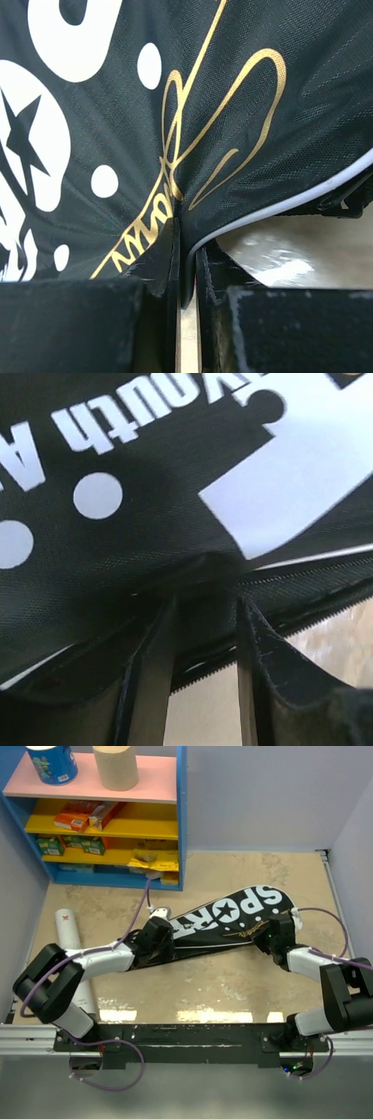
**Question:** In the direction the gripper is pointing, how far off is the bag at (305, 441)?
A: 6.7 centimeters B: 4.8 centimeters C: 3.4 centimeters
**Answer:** B

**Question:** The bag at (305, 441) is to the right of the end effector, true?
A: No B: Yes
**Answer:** B

